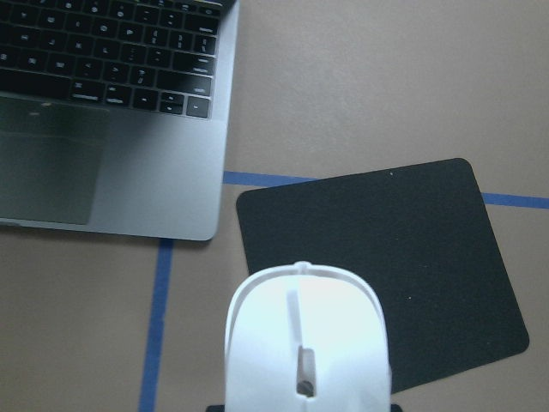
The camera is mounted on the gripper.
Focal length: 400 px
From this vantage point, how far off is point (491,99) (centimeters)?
Estimated at 36.9 centimeters.
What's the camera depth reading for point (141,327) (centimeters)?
Close to 26.4 centimeters.
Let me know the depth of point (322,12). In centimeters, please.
It's 35.6 centimeters away.
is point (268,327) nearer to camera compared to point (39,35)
yep
